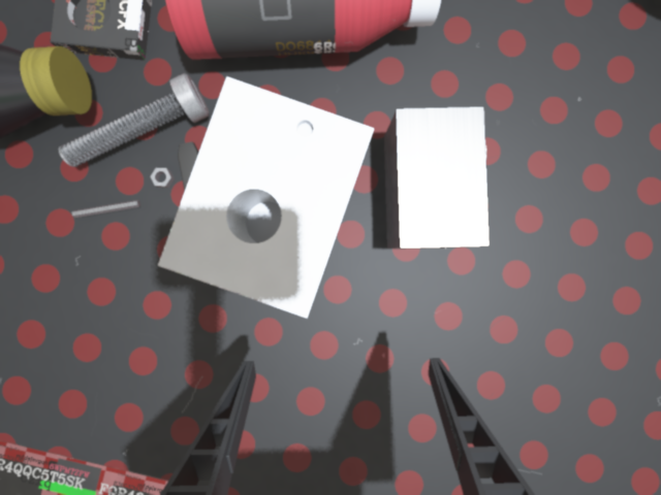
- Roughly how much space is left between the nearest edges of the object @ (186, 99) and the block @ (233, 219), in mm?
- roughly 26 mm
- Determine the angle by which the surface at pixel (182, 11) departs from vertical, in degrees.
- roughly 46°
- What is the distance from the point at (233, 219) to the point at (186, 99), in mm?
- roughly 78 mm
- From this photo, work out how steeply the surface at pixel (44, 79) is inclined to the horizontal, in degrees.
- roughly 22°
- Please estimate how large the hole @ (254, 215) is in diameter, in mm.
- roughly 21 mm
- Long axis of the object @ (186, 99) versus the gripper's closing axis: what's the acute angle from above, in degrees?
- roughly 25°
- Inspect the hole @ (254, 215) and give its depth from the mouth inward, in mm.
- roughly 34 mm
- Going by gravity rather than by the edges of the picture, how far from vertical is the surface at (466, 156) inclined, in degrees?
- roughly 90°
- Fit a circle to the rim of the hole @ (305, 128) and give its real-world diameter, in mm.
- roughly 7 mm
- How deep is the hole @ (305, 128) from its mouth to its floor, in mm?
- roughly 4 mm
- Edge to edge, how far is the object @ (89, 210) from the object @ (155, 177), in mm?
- roughly 13 mm
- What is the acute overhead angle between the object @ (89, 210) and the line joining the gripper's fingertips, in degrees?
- roughly 8°
